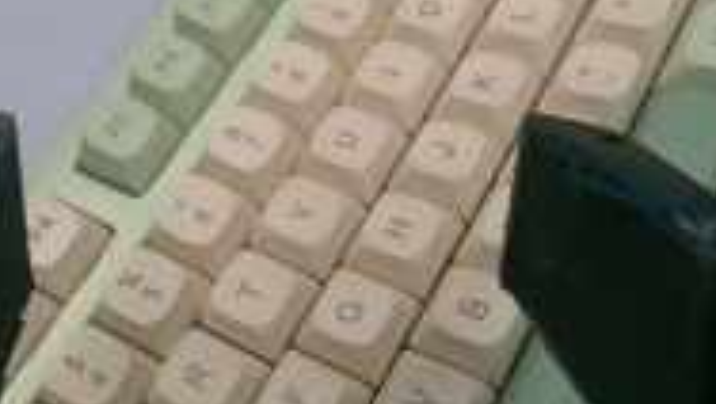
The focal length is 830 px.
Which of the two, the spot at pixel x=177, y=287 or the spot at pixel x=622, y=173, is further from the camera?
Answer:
spot at pixel x=177, y=287
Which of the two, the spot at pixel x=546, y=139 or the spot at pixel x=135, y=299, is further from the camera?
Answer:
spot at pixel x=135, y=299
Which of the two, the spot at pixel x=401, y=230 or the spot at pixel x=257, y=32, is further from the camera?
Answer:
spot at pixel x=257, y=32
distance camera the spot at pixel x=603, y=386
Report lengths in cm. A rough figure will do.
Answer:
10
